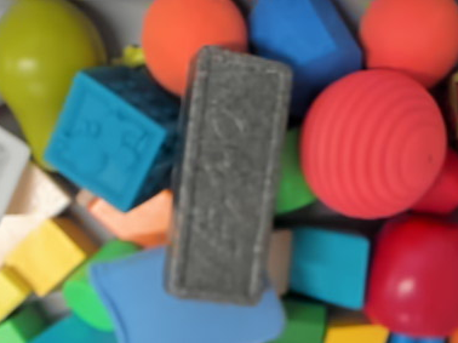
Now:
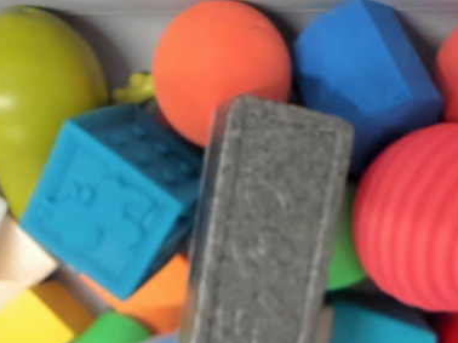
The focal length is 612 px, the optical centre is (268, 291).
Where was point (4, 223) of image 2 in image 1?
[28, 166]
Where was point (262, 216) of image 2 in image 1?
[226, 137]
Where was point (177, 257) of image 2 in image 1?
[164, 191]
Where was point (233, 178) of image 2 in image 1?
[202, 108]
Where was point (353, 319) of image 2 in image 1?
[308, 237]
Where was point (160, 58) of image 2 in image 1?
[147, 27]
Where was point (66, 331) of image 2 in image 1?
[78, 253]
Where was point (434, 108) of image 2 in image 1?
[356, 60]
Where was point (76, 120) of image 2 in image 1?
[85, 71]
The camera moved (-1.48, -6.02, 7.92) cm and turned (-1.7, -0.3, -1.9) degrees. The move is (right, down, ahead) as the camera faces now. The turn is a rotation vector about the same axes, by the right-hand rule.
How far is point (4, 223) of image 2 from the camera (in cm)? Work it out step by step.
Same point in image 1: (28, 166)
Lens distortion: small
Corrected for the turn = (28, 166) rotated by (1.7, 0.3, 1.9) degrees = (35, 139)
Parallax in y = 139 − 223 = -84 px
Pixels from centre = 139 − 291 = -152 px
Depth = (focal length × move down − pixels from centre × move ahead) ÷ parallax = (612 × (-6.02) − (-152) × 7.92) ÷ (-84) = (-3684.24 − (-1203.84)) ÷ (-84) = -2480.4 ÷ (-84) = 29.5 cm
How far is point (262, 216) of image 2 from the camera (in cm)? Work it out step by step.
Same point in image 1: (226, 137)
Lens distortion: small
Corrected for the turn = (226, 137) rotated by (1.7, 0.3, 1.9) degrees = (234, 116)
Parallax in y = 116 − 216 = -100 px
Pixels from centre = 116 − 291 = -175 px
Depth = (focal length × move down − pixels from centre × move ahead) ÷ parallax = (612 × (-6.02) − (-175) × 7.92) ÷ (-100) = (-3684.24 − (-1386)) ÷ (-100) = -2298.24 ÷ (-100) = 23.0 cm
